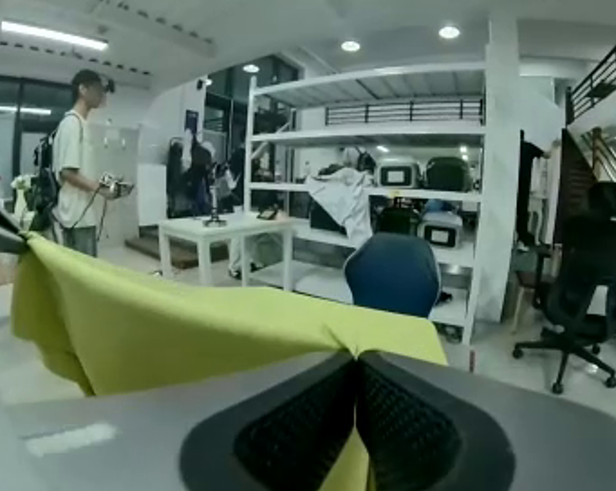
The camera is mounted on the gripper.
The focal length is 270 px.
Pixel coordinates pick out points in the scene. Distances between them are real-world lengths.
**Question:** how far is it pixel (167,58) to pixel (232,280)
**Answer:** roughly 3.44 m

**Question:** which of pixel (401,96) and pixel (279,26) does the camera see from farther away
**Answer:** pixel (279,26)

**Question:** For this image, is the camera closer to pixel (170,101) or not, when compared with pixel (320,284)?
**Answer:** nope

**Question:** What's the camera's distance to pixel (167,58)?
**Answer:** roughly 3.46 m

**Question:** I'd like the distance from the camera to pixel (232,280).
**Answer:** roughly 2.92 m

**Question:** From where this photo was taken, how far away is pixel (351,8)?
**Answer:** roughly 2.04 m

**Question:** Calculate the distance from pixel (351,8) to pixel (279,26).
**Answer:** roughly 0.88 m

